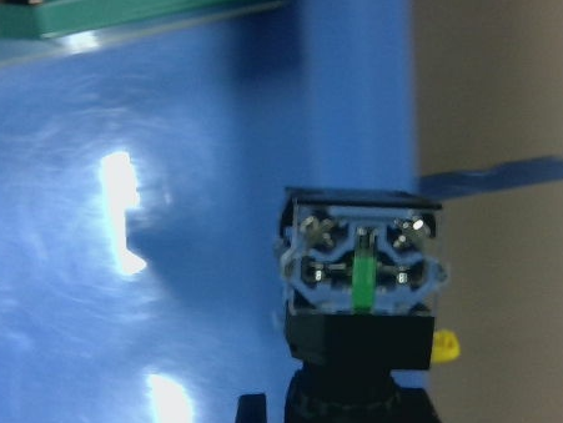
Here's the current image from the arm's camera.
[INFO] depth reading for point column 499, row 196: 21.1 centimeters
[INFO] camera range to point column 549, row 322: 22.6 centimeters
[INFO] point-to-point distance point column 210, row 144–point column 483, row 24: 10.1 centimeters
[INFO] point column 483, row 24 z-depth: 19.6 centimeters
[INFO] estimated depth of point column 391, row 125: 17.0 centimeters
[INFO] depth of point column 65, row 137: 18.5 centimeters
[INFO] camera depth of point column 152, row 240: 19.6 centimeters
